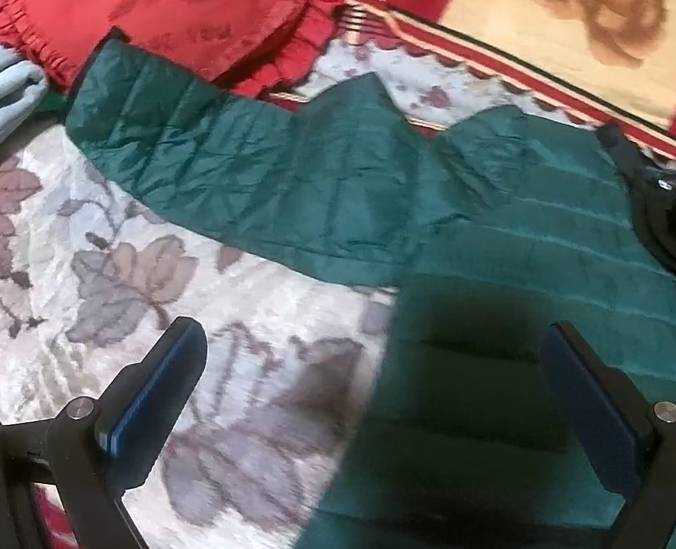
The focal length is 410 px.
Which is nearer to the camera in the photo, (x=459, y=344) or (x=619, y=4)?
(x=459, y=344)

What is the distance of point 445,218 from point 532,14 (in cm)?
25.7

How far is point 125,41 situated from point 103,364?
29.1 cm

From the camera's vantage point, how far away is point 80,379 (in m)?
0.258

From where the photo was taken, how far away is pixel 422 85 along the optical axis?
15.21 inches

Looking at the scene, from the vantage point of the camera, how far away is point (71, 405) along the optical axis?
7.4 cm

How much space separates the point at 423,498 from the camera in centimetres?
16.7

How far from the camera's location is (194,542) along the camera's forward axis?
0.607 feet

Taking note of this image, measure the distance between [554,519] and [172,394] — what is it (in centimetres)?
17.3

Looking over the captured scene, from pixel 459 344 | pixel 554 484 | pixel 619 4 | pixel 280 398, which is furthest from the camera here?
pixel 619 4

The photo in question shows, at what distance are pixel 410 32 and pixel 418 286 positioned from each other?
0.284 metres

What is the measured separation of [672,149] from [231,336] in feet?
1.501

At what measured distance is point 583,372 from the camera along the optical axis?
0.083 metres

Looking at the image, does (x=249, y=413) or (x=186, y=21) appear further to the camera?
(x=186, y=21)

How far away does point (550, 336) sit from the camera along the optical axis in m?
0.103

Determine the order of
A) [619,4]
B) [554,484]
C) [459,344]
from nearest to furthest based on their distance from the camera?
1. [554,484]
2. [459,344]
3. [619,4]

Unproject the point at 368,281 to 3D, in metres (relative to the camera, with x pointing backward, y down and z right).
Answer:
(-0.267, 0.004, 0.020)

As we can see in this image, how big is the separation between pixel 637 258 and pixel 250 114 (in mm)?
367

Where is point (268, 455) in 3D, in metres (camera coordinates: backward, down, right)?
(-0.210, 0.101, -0.039)

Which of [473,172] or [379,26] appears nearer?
[473,172]

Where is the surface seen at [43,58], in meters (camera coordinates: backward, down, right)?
(-0.303, -0.207, -0.318)

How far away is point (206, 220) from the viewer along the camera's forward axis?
0.331 metres

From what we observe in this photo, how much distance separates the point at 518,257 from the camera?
0.802ft
